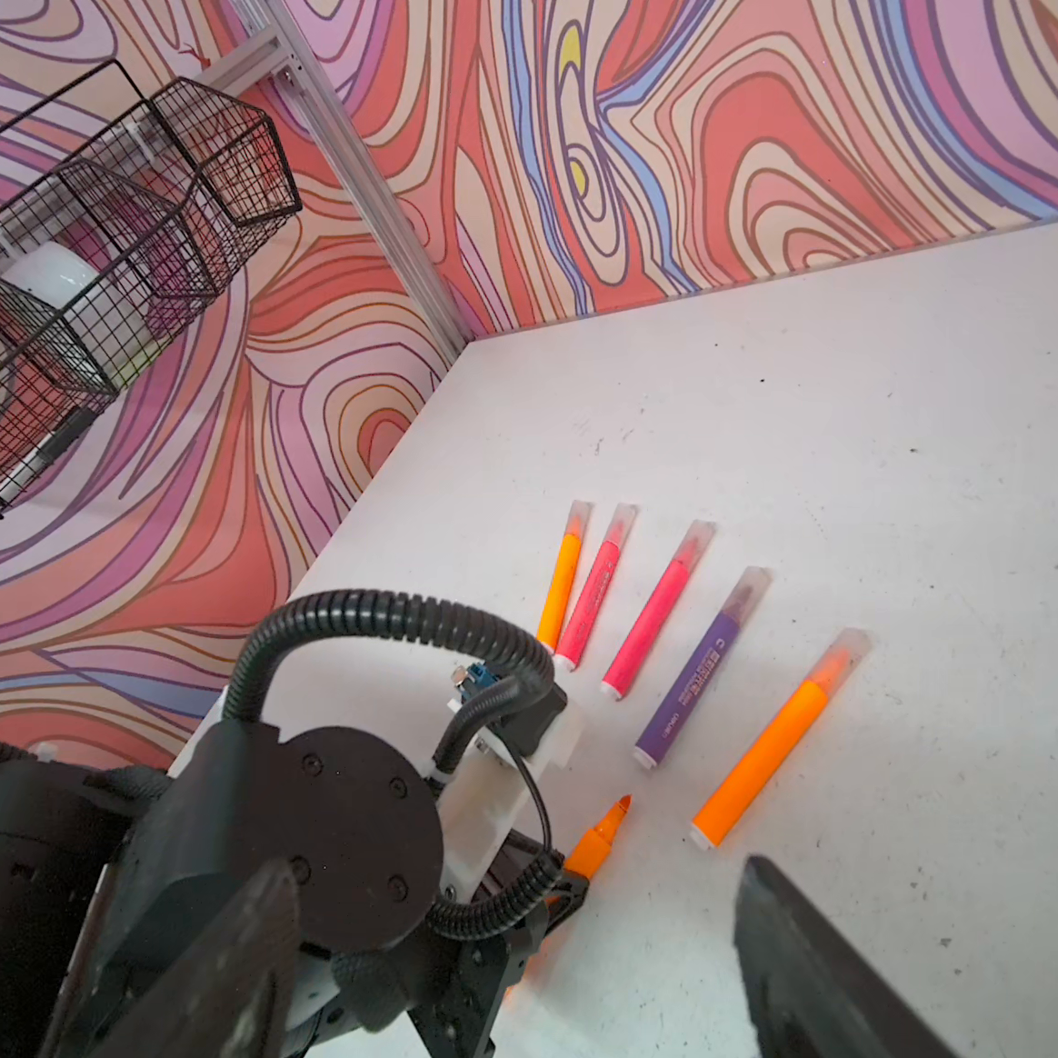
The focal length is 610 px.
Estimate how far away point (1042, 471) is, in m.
0.351
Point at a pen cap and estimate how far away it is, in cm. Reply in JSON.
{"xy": [755, 577], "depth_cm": 39.3}
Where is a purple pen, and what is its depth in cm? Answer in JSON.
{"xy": [707, 656], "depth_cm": 36.9}
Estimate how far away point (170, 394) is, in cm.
63.3
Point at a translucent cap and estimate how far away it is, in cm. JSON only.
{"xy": [846, 649], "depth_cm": 34.1}
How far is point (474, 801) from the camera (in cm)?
24.0
